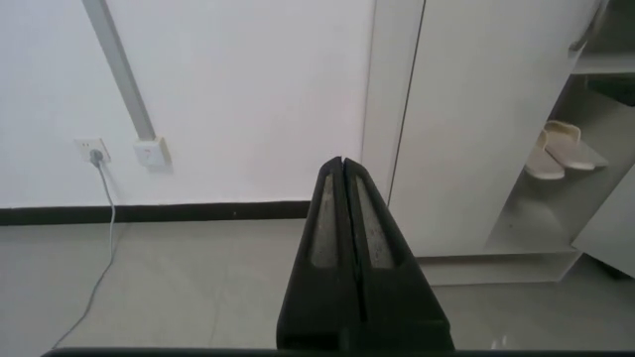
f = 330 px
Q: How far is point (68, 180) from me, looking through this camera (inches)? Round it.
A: Approx. 28 inches
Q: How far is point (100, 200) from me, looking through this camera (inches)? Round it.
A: Approx. 30 inches
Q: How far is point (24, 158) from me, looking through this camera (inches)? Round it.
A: Approx. 27 inches
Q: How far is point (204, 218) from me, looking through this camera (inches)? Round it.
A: Approx. 31 inches
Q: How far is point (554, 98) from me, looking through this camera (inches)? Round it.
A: Approx. 16 inches
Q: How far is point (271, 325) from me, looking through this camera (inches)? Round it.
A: Approx. 24 inches
